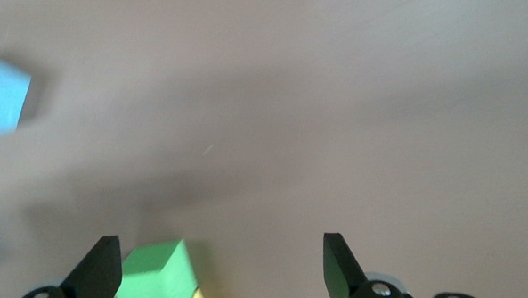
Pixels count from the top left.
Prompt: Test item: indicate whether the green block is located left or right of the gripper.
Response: left

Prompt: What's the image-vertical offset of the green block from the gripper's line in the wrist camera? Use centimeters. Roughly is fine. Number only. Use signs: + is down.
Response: 14

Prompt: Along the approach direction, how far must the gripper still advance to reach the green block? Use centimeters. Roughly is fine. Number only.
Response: 16

